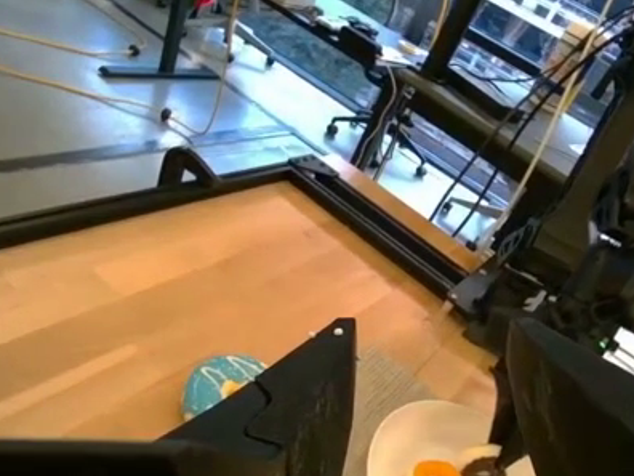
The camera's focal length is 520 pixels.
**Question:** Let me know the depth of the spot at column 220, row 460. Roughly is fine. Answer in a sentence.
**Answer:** Relative to the camera, the spot at column 220, row 460 sits at a depth of 4 cm.

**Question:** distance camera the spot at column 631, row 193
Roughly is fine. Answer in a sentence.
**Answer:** The camera sees the spot at column 631, row 193 at a depth of 41 cm.

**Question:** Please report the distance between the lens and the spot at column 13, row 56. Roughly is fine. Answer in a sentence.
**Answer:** The range from the camera to the spot at column 13, row 56 is 277 cm.

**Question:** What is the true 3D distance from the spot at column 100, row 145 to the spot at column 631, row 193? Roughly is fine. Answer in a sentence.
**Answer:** The spot at column 100, row 145 and the spot at column 631, row 193 sit about 240 cm from each other.

